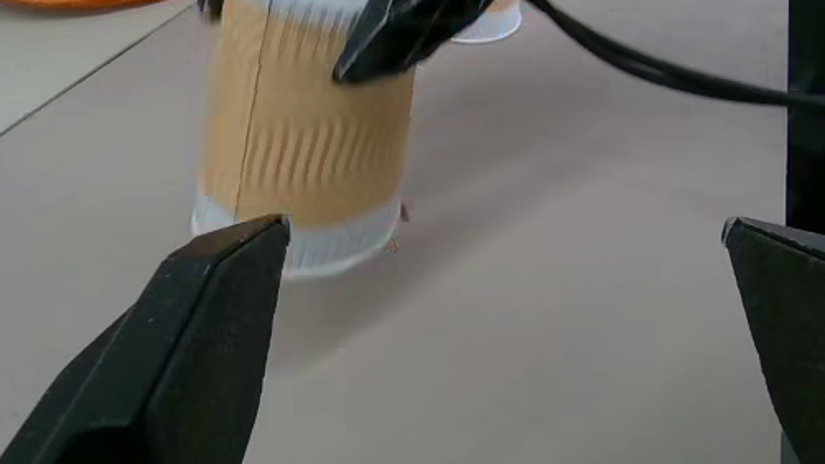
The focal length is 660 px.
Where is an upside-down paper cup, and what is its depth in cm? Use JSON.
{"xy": [300, 106], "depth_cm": 17.7}
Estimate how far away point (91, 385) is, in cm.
6.1
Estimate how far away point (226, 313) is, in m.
0.075
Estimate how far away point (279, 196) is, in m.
0.194
